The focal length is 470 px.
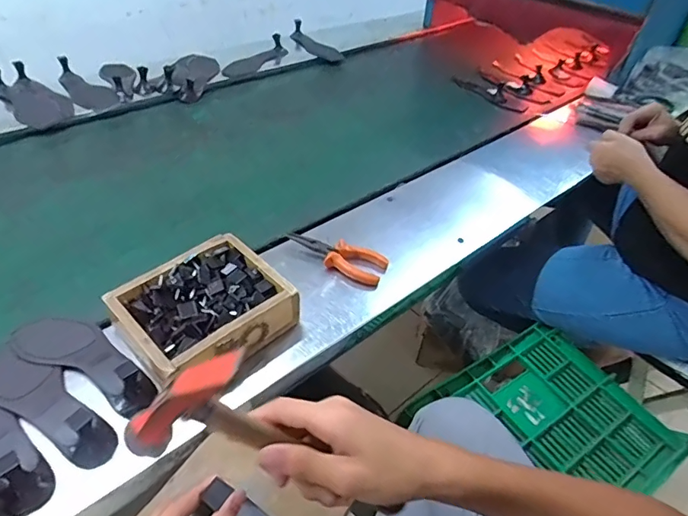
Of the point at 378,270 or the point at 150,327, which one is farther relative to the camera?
the point at 378,270

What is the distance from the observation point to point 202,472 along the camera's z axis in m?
0.43

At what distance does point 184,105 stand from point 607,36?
1.10 metres

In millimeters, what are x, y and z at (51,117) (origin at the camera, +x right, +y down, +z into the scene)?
(-598, -287, 961)

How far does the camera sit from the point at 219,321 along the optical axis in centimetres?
54.9

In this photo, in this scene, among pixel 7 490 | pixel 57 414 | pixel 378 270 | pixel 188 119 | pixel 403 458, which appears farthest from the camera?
pixel 188 119

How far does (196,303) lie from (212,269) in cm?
5.2

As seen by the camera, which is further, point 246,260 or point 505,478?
point 246,260

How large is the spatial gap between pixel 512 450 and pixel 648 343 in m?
0.38

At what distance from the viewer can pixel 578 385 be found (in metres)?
0.83

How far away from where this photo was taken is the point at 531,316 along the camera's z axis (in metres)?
0.94

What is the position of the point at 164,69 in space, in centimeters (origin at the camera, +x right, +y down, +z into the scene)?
(-41.4, -43.4, 108.2)

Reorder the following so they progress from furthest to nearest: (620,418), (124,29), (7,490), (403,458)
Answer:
(124,29) > (620,418) > (7,490) > (403,458)

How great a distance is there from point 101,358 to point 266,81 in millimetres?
834

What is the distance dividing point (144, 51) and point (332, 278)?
172.2 cm

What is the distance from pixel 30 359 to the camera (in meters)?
0.54

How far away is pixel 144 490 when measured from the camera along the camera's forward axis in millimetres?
490

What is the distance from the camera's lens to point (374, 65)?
1324 mm

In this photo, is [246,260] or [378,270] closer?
[246,260]

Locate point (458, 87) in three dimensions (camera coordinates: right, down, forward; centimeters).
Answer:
(30.7, -45.5, 125.9)

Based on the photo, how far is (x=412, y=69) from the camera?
4.354ft

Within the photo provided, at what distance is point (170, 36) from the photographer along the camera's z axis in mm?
1962

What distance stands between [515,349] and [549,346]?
0.07 m
